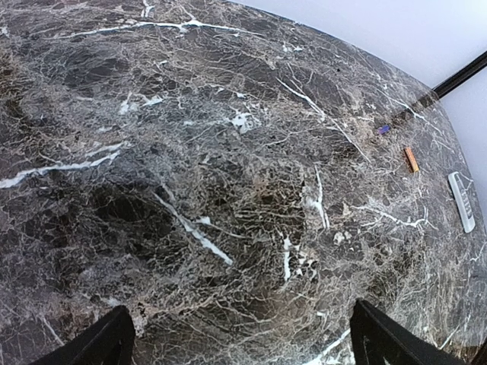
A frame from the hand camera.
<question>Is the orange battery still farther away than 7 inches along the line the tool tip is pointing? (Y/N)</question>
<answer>Y.</answer>
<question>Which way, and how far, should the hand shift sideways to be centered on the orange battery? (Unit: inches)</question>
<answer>right: 11</answer>
